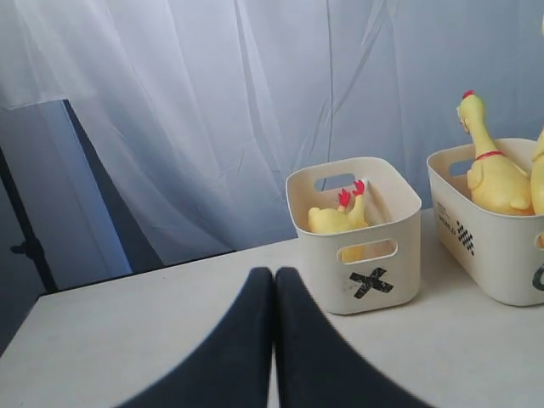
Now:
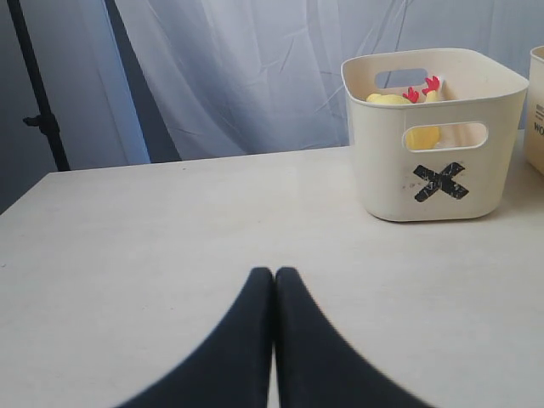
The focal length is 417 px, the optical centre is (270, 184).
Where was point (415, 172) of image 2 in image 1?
[350, 278]
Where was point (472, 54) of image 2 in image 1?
[384, 164]
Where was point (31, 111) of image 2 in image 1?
[16, 240]
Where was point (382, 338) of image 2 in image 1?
out of view
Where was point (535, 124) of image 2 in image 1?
[440, 216]
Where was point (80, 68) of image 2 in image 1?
[55, 185]
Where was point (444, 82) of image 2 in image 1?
[369, 182]
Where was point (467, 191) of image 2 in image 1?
[392, 286]
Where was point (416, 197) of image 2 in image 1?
[355, 295]
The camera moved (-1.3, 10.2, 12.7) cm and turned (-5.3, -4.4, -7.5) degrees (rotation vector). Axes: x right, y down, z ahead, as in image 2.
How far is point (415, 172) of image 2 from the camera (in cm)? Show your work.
Same point in image 1: (350, 278)
Lens distortion: small
Corrected for the turn = (350, 278) rotated by (5.3, 4.4, 7.5) degrees = (371, 251)
Parallax in y = 251 - 172 = 79 px
Pixels from centre = 251 - 184 = 67 px
Depth = (focal length × move down - pixels from centre × move ahead) / parallax = (417 × 10.2 - 67 × 12.7) / 79 = (4253.4 - 850.9) / 79 = 3402.5 / 79 = 43.1 cm
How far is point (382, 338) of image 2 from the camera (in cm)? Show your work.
Same point in image 1: out of view, so can't triangulate
Depth ≈ 34.1 cm
